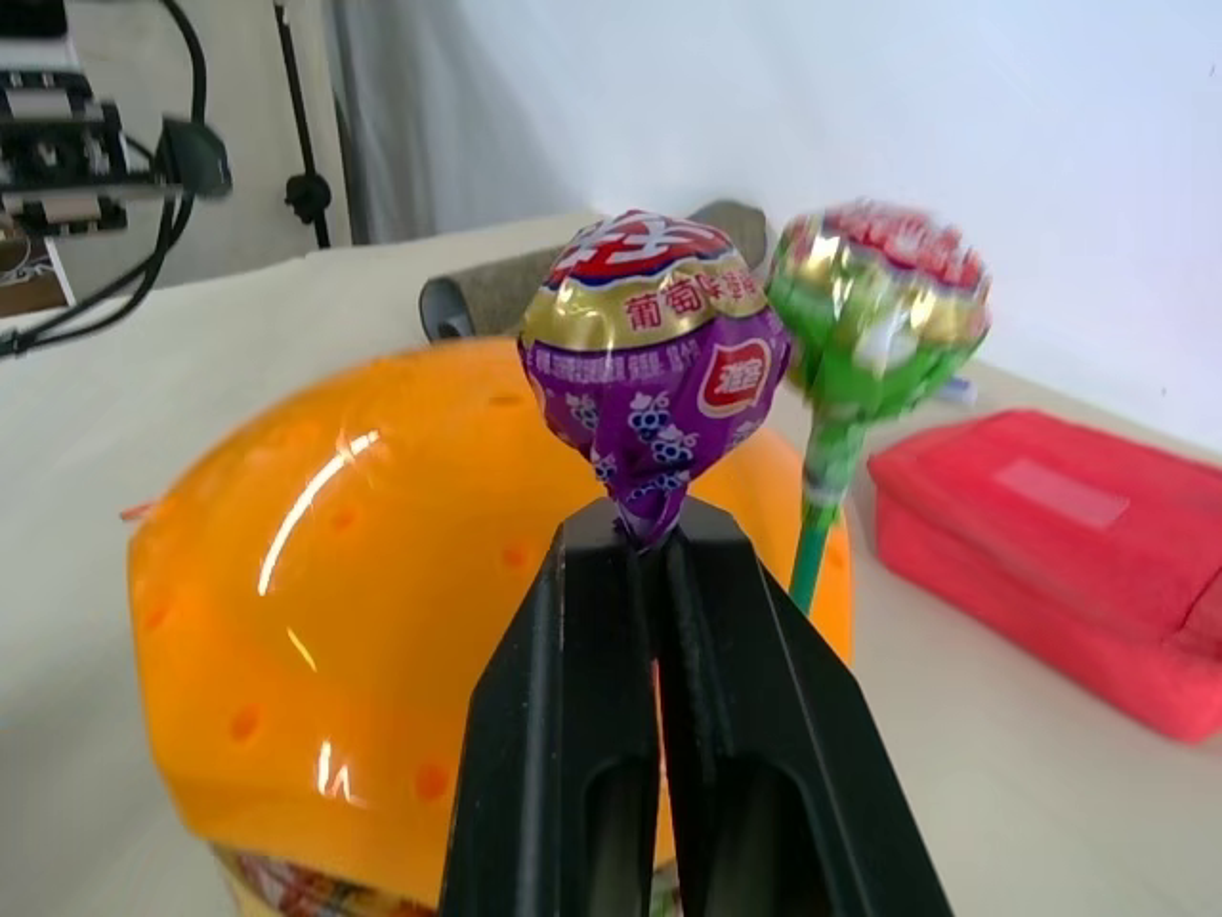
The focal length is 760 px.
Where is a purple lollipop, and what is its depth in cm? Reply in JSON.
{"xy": [653, 365], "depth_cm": 7.3}
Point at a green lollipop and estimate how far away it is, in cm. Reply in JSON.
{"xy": [875, 298], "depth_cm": 8.4}
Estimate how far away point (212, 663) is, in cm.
12.5
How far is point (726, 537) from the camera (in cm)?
8.3
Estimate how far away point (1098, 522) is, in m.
0.424
